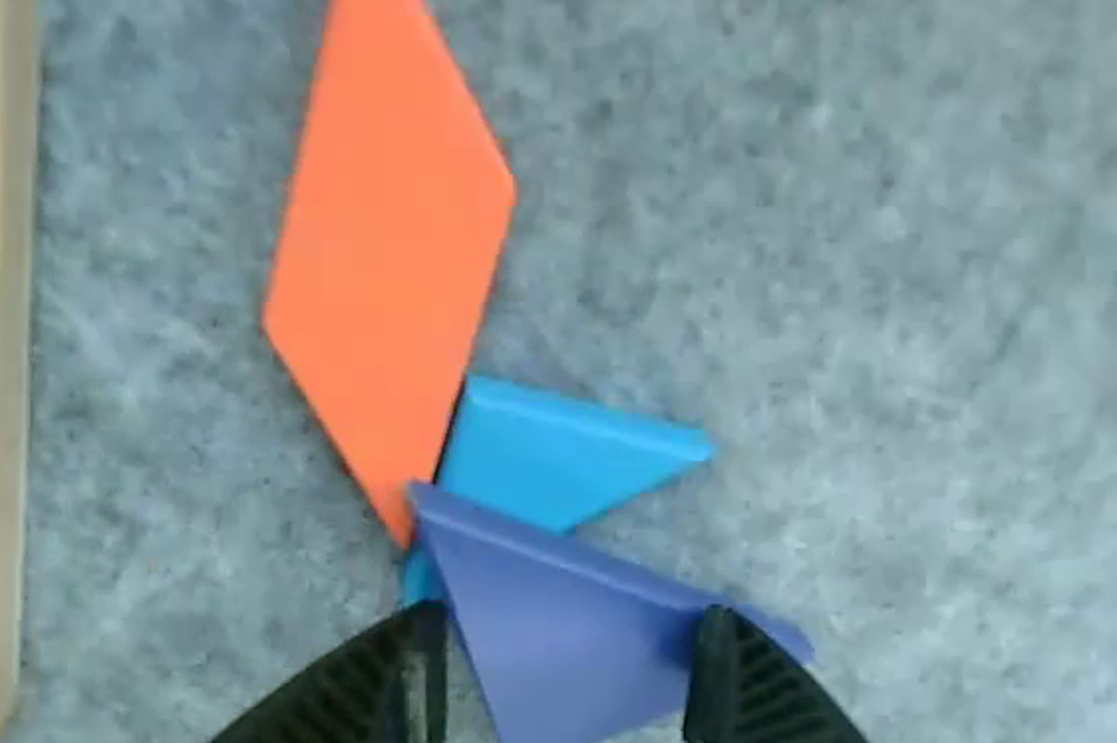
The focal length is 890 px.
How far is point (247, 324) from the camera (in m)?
0.116
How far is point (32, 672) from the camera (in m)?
0.131
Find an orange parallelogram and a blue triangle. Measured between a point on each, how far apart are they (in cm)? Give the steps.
Orange parallelogram: pixel (386, 245), depth ≈ 10.5 cm
Blue triangle: pixel (561, 463), depth ≈ 11.5 cm
Offset across the image ≈ 3.3 cm
Depth offset = 11.5 − 10.5 = 1.0 cm
Straight-line distance = √(offset across the image² + depth offset²) = √(3.3² + 1.0²) = 3.4 cm
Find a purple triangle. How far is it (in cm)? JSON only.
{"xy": [581, 642], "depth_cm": 12.0}
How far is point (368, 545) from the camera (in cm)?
12.6
